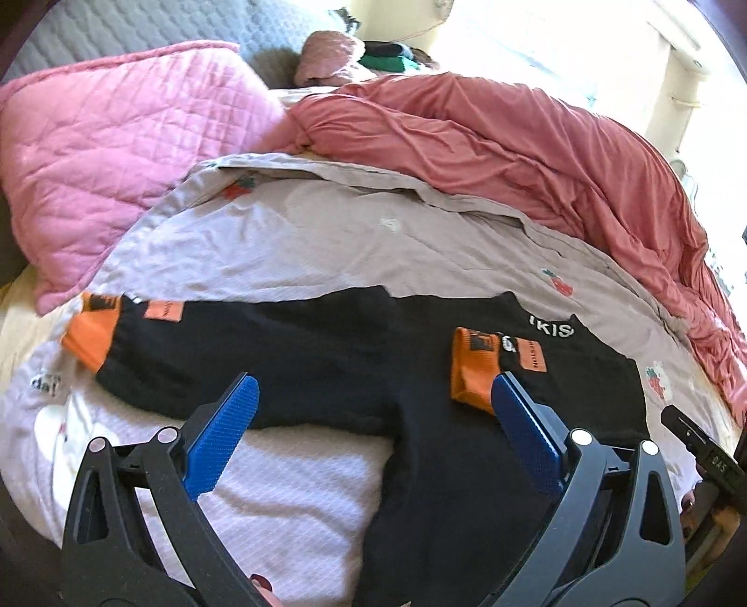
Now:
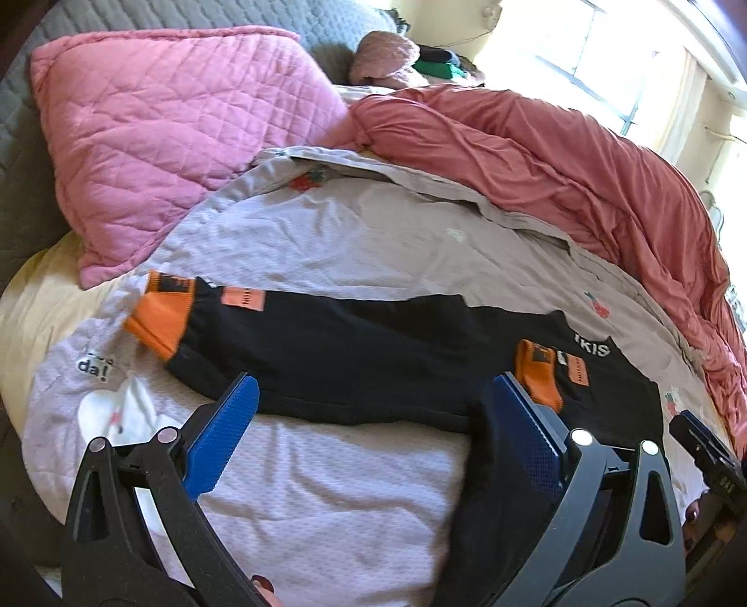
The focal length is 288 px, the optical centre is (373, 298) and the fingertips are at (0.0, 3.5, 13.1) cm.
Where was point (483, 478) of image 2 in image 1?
[399, 486]
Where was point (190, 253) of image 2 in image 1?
[124, 272]
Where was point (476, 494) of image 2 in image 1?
[393, 503]
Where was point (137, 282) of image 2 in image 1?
[77, 304]
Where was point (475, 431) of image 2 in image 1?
[397, 434]
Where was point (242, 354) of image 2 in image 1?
[160, 363]
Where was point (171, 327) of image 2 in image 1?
[99, 343]
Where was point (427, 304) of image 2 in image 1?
[342, 299]
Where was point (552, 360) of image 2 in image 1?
[496, 347]
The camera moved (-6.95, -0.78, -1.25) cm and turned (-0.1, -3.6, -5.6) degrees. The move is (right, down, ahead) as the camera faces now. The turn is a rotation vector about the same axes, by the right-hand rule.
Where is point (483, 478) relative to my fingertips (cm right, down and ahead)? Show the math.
Match in image 1: (399, 486)
Lens distortion: too large to triangulate
Depth by eye ≈ 18.5 cm
Right of the camera ≈ 8.9 cm
Down from the camera ≈ 14.5 cm
From the fingertips = (right, down, depth) - fingertips = (8.9, 14.5, 18.5) - (0.0, 3.5, 13.1) = (8.9, 11.0, 5.4) cm
Between the fingers? no
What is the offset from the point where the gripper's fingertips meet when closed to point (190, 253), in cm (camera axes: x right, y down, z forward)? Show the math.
Match in image 1: (124, 272)
Lens distortion: too large to triangulate
Depth by eye ≈ 27.7 cm
Right of the camera ≈ -20.8 cm
Down from the camera ≈ -5.1 cm
From the fingertips = (right, down, depth) - fingertips = (-20.8, -5.1, 27.7) - (0.0, 3.5, 13.1) = (-20.8, -8.6, 14.6) cm
Between the fingers? no
